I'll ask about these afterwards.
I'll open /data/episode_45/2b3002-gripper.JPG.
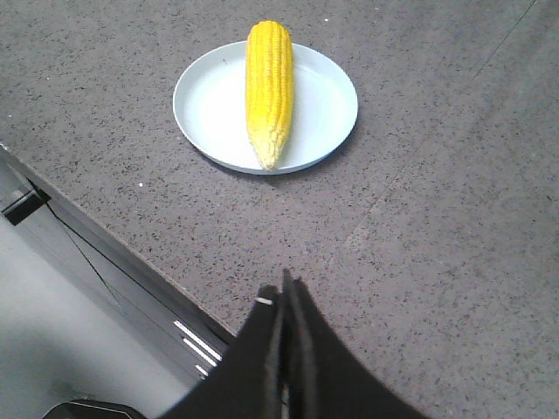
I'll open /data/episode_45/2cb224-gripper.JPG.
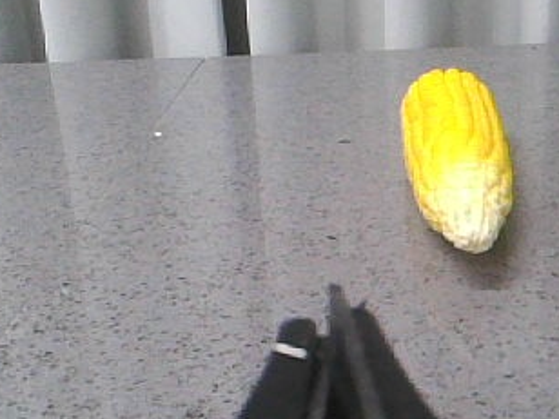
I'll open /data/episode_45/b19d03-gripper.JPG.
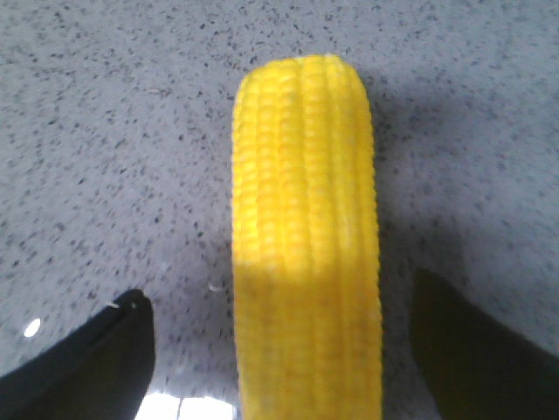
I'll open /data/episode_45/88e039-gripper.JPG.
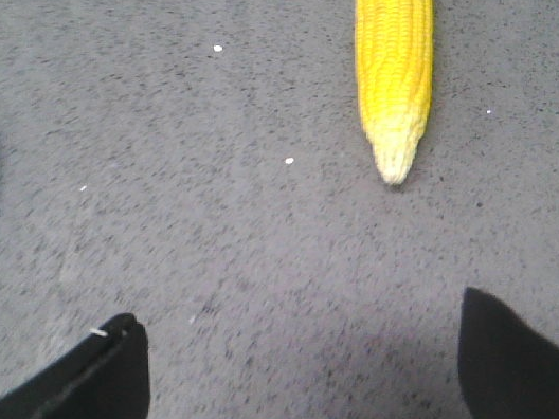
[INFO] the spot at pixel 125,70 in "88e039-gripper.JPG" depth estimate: 35.9cm
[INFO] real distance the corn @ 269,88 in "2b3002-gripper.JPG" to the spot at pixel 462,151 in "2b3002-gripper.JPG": 20.1cm
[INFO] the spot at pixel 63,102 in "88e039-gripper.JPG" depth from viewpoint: 34.6cm
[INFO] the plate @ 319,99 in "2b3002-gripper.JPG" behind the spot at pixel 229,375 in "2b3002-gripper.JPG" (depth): 38.2cm
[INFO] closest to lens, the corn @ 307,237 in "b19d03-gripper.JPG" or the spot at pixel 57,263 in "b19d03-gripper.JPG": the corn @ 307,237 in "b19d03-gripper.JPG"
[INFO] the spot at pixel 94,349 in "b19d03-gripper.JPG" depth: 8.4cm
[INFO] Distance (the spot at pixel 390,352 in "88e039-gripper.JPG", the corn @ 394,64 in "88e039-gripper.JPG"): 16.3cm
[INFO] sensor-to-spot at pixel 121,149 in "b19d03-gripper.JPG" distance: 18.1cm
